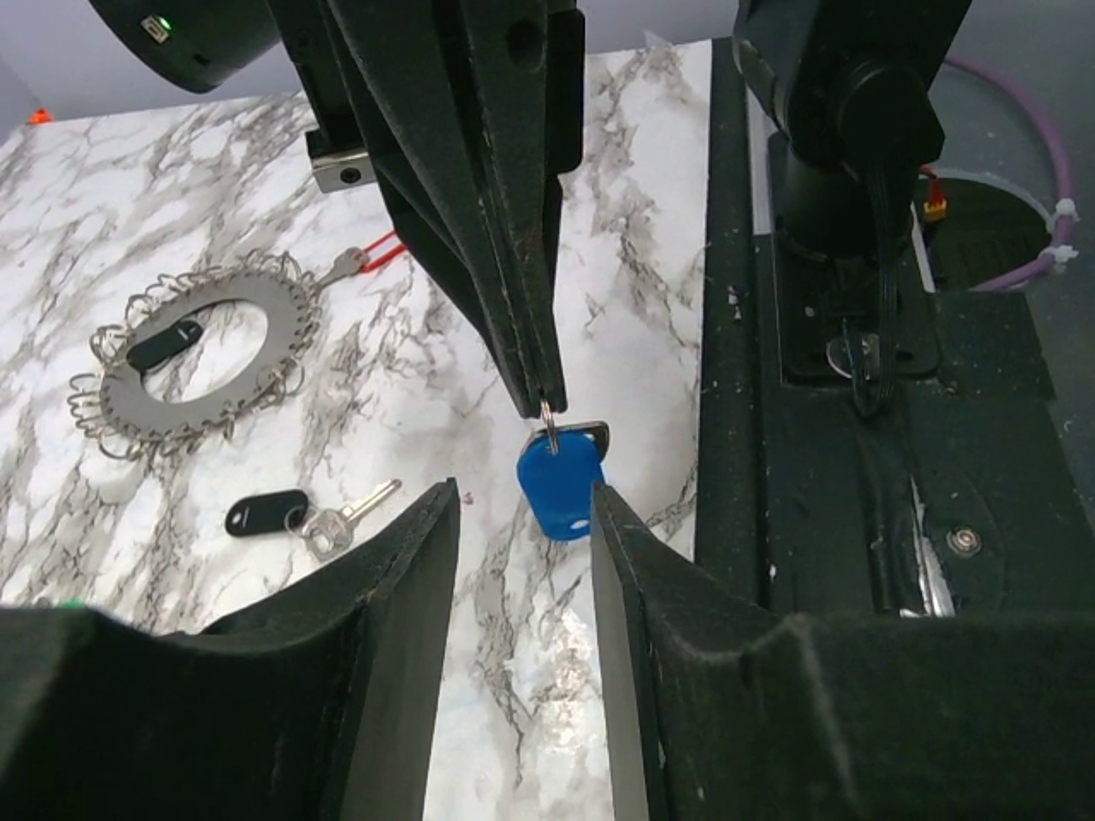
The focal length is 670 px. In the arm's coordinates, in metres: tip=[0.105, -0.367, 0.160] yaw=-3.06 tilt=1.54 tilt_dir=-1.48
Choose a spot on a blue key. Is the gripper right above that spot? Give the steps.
Blue key: pixel (556, 479)
Going straight down, the gripper lands at: (613, 690)
Offset right in the image ≈ 0.003 m
Offset up in the image ≈ 0.017 m
Image right, in the arm's axes = (cos(yaw), sin(yaw)) = (cos(-3.06), sin(-3.06)) = (-0.997, -0.082)
Image up, in the arm's axes = (-sin(yaw), cos(yaw)) = (0.082, -0.997)
Move = offset right × image right + offset up × image up = 0.003 × (-0.997, -0.082) + 0.017 × (0.082, -0.997) = (-0.002, -0.017) m
New position = tip + move = (0.105, -0.367) + (-0.002, -0.017) = (0.103, -0.384) m
Distance to move = √((-0.002)² + (-0.017)²) = 0.017 m
Lined up (within 0.02 m)? 0.017 < 0.02, so yes
